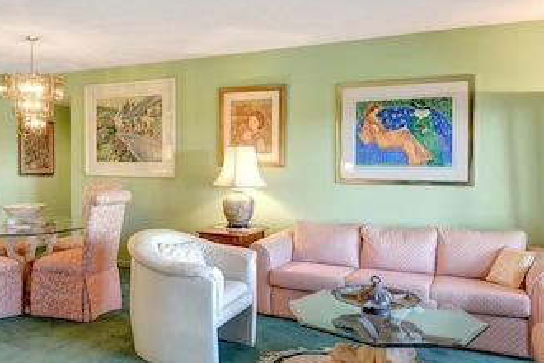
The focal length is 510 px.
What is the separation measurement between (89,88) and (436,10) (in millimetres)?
4122

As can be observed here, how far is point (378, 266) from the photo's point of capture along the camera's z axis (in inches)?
173

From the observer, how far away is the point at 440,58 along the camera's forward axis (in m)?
4.68

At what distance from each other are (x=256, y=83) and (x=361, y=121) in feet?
3.87

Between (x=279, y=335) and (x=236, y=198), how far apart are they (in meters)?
1.56

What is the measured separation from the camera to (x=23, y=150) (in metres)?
6.94

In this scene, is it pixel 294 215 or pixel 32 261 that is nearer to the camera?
pixel 32 261

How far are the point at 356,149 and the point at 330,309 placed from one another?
2.23 m

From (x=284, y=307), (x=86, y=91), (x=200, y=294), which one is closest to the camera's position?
(x=200, y=294)

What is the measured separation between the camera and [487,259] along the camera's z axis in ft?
13.6

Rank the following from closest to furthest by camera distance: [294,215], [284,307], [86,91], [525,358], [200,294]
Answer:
1. [200,294]
2. [525,358]
3. [284,307]
4. [294,215]
5. [86,91]

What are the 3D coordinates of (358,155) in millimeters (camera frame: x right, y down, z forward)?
(794, -235, 4920)

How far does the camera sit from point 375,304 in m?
2.84

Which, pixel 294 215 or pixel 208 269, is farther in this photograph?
pixel 294 215

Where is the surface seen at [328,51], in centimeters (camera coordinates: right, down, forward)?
(53, -125, 504)

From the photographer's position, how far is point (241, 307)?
11.5 feet

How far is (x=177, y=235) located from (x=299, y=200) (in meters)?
1.75

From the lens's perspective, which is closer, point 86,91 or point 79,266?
point 79,266

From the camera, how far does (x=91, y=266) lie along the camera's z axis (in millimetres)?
4095

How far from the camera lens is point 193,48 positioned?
16.8 ft

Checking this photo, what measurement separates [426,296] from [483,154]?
1527 millimetres

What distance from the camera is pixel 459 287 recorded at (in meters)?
3.74

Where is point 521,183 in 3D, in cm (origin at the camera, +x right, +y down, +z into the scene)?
(206, 3, 450)
